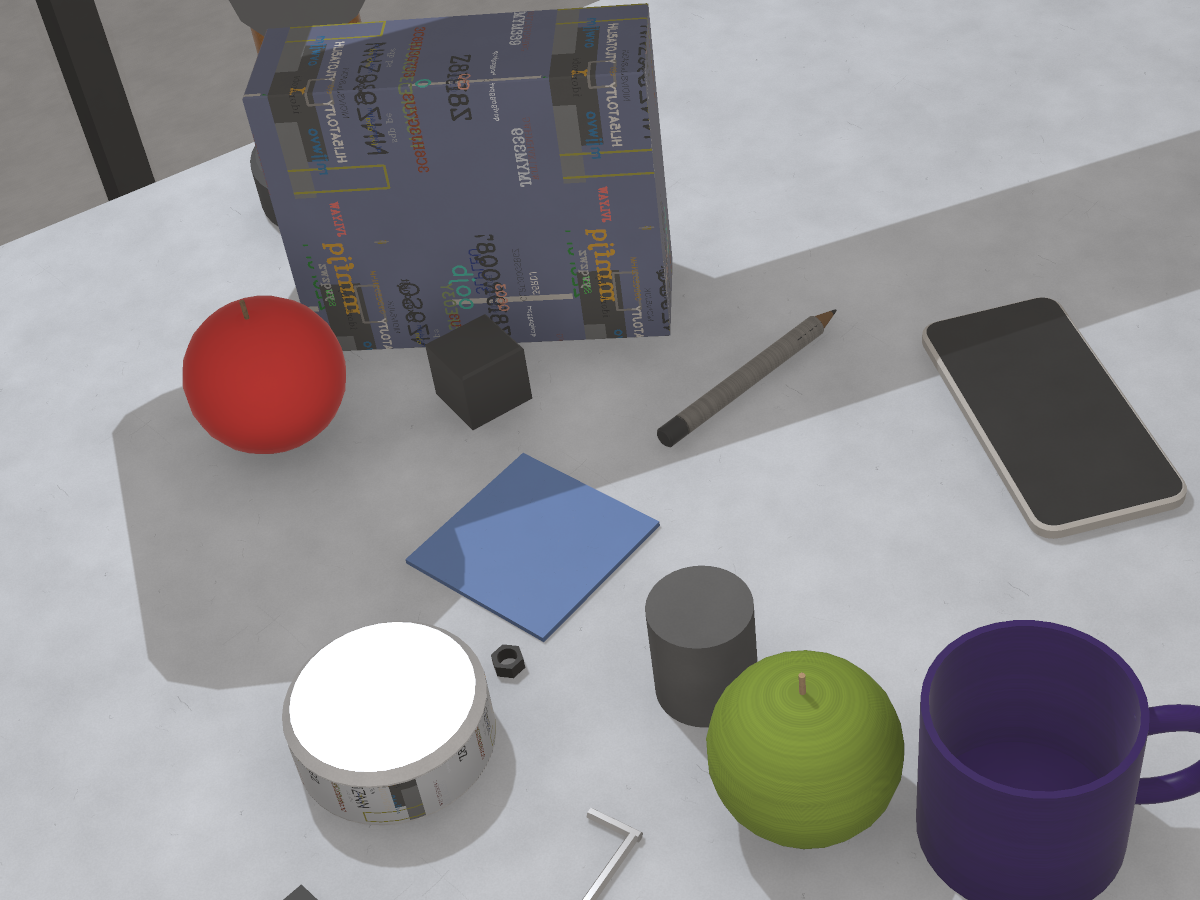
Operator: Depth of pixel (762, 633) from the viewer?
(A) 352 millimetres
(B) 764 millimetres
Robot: B
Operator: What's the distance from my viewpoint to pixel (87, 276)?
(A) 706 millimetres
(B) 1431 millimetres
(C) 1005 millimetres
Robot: C
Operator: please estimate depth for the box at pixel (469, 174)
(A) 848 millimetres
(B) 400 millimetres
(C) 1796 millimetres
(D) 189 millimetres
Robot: A
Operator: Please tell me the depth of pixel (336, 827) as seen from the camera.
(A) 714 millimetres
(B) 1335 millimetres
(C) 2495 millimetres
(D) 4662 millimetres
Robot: A
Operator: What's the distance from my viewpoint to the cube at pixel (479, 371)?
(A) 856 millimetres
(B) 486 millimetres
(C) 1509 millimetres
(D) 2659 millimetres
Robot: A
